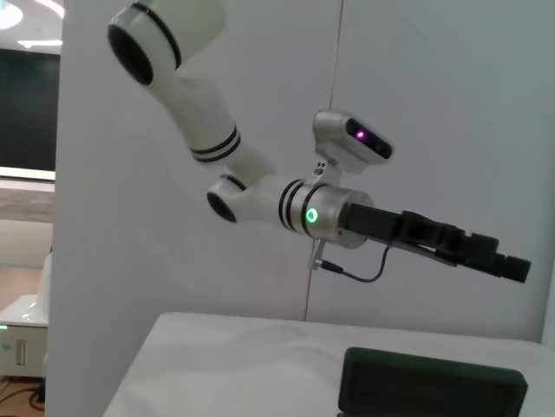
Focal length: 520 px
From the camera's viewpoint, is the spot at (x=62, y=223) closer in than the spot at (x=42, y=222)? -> yep
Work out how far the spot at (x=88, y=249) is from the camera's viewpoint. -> 78.7 centimeters
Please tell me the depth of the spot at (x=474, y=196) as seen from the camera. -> 83.1 centimeters
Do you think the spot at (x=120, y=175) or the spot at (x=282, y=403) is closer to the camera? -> the spot at (x=282, y=403)
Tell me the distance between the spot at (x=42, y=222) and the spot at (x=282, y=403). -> 500.5 centimeters
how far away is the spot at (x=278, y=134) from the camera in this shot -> 78.9 centimeters
